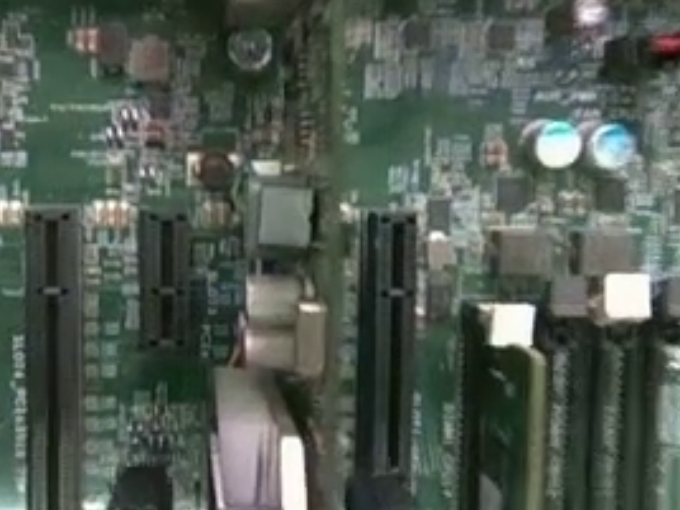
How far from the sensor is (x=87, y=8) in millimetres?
176

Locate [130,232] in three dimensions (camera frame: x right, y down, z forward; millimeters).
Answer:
(-39, -4, 181)

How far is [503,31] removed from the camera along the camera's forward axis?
0.188 metres

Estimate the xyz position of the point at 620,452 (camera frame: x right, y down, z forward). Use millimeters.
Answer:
(52, 37, 197)

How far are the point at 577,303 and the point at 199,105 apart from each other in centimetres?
7.5

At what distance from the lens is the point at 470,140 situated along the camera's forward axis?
0.189 m

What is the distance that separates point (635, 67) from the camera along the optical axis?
0.622ft

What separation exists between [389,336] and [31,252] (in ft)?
0.219

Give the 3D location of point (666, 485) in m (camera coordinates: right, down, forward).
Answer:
(0.061, 0.044, 0.201)

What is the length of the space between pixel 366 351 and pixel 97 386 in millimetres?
50

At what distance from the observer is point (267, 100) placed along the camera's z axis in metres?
0.183

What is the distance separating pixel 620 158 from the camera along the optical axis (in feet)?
0.615

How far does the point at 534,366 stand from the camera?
16.6cm

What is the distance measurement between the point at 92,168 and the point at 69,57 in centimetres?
2.1

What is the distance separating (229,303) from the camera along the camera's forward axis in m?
0.185

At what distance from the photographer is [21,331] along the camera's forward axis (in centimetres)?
17.9

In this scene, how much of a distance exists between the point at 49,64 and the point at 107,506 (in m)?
0.083

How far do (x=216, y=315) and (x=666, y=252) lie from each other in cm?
8.5
